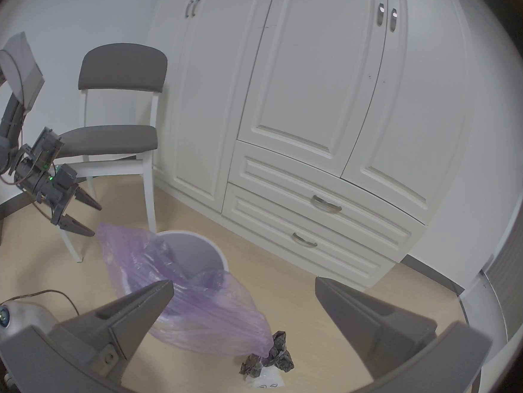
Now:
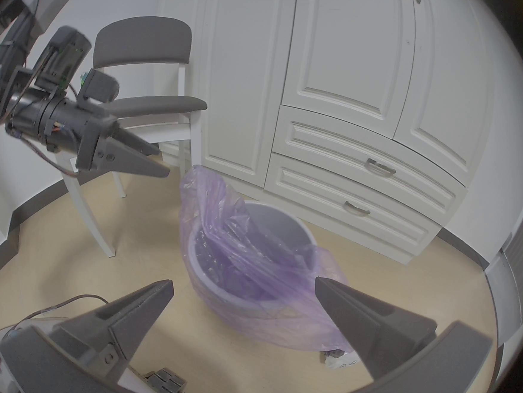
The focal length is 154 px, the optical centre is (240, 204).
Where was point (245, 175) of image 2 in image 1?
[206, 199]
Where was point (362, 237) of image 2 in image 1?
[311, 266]
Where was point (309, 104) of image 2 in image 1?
[260, 141]
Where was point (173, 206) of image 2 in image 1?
[138, 222]
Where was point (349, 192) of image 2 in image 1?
[296, 224]
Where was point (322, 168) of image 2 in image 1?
[271, 201]
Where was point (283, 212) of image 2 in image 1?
[210, 244]
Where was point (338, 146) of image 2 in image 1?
[285, 182]
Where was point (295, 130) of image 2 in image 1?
[248, 164]
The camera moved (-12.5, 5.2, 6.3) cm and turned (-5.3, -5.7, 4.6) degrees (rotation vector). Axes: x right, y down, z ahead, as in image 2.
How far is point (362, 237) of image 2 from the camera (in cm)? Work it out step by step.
In image 1: (311, 266)
Lens distortion: too large to triangulate
Estimated depth ≈ 56.2 cm
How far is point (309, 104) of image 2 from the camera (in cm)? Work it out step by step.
In image 1: (260, 141)
Lens distortion: too large to triangulate
Estimated depth ≈ 43.8 cm
